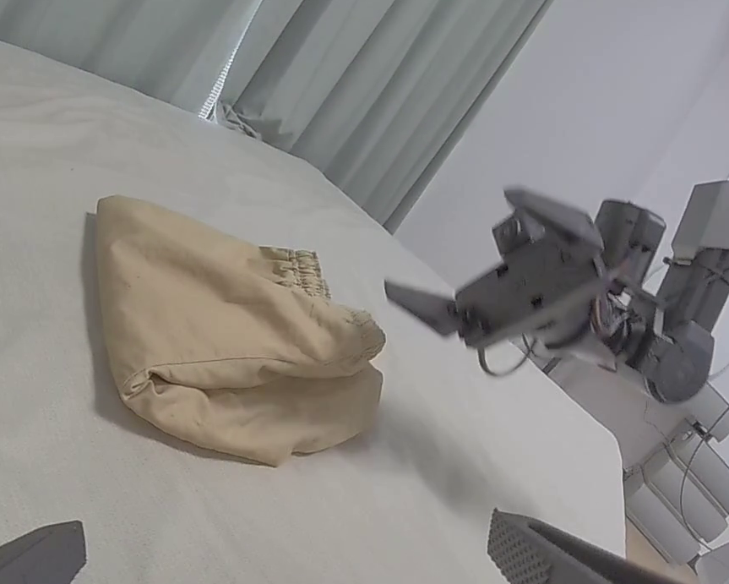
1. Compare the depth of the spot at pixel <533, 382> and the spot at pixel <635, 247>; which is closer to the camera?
The spot at pixel <635, 247>.
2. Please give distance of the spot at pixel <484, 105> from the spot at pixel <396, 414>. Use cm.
214 cm.
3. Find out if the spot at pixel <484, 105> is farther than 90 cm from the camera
Yes.
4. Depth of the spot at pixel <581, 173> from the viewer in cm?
204 cm.
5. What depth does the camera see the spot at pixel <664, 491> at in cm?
202 cm.
